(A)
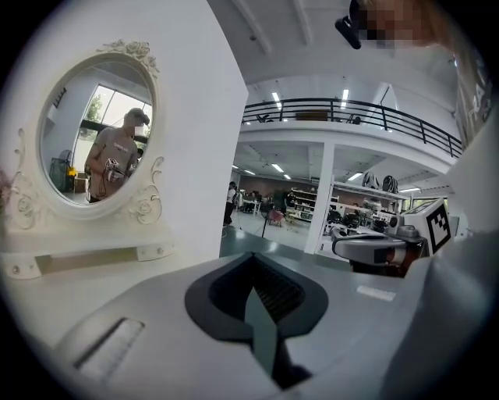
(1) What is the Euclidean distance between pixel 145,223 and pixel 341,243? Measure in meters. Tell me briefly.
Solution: Just about 0.64 meters.
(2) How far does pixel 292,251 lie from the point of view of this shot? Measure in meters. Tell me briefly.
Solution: Depth: 2.28 meters.
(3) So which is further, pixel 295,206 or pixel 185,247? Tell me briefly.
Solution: Pixel 295,206, it's more distant.
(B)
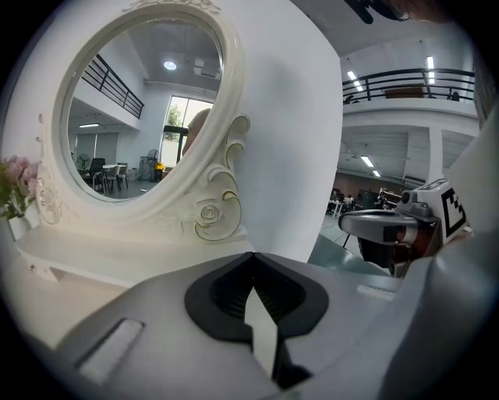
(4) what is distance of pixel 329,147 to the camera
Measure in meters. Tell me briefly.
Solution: About 0.48 meters.
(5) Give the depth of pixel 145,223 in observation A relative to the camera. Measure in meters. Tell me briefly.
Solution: About 0.41 meters.
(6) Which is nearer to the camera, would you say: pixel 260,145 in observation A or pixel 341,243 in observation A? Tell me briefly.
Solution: Pixel 341,243 in observation A is the nearer one.
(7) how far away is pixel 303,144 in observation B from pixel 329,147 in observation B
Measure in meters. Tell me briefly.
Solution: The distance is about 0.22 meters.
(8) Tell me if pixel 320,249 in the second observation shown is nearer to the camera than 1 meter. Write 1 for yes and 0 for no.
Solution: 0
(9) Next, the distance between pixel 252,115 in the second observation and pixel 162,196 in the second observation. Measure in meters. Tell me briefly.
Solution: approx 0.29 meters
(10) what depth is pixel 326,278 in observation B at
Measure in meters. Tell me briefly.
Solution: I'd say 0.05 meters.
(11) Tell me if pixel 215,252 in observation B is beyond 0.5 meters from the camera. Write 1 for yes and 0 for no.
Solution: 0
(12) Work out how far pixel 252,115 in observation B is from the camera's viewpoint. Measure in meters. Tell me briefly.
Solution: Its depth is about 0.28 meters.
